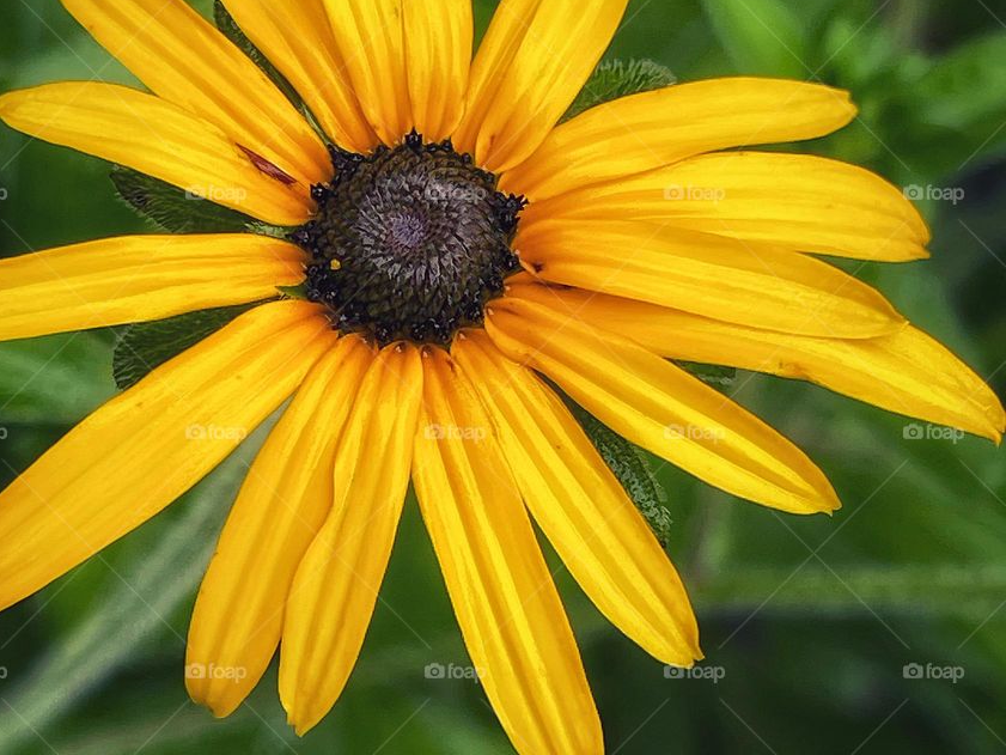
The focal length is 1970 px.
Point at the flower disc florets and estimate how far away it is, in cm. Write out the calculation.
Pixel: (409, 242)
Opposite edges: (306, 273), (524, 204)
Apparent size = √((524 - 306)² + (273 - 204)²) = 229 px
Actual size ≈ 1.8 cm
Distance = focal length · actual size / apparent size = 1970 · 1.8 / 229 = 15.5 cm
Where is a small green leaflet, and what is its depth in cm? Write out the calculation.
Pixel: (183, 207)
Opposite edges: (113, 183), (285, 236)
Apparent size = √((285 - 113)² + (236 - 183)²) = 180 px
Actual size ≈ 1.4 cm
Distance = focal length · actual size / apparent size = 1970 · 1.4 / 180 = 15.3 cm
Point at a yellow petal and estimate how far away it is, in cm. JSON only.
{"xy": [92, 288], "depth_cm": 14.0}
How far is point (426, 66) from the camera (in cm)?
15.3
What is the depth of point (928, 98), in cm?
16.6
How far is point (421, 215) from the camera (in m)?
0.152
